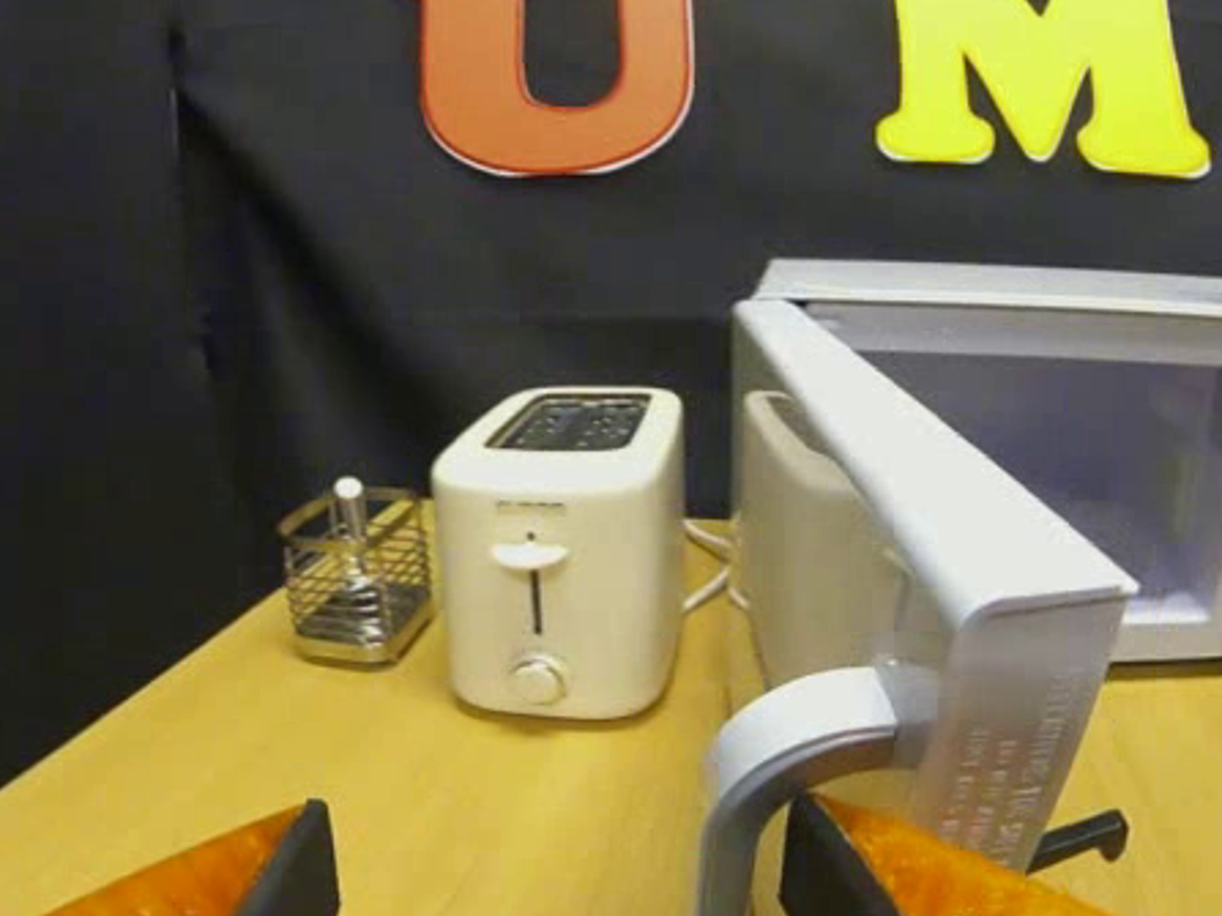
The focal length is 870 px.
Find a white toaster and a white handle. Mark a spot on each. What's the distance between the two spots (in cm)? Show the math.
White toaster: at (556, 479), depth ≈ 40.4 cm
White handle: at (813, 731), depth ≈ 13.6 cm
Offset across the image ≈ 6.4 cm
Depth offset = 40.4 − 13.6 = 26.8 cm
Straight-line distance = √(offset across the image² + depth offset²) = √(6.4² + 26.8²) = 27.6 cm
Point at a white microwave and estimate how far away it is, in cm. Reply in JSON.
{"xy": [1190, 403], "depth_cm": 45.0}
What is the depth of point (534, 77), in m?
0.733
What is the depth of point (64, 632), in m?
0.705
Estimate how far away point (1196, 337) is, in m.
0.355
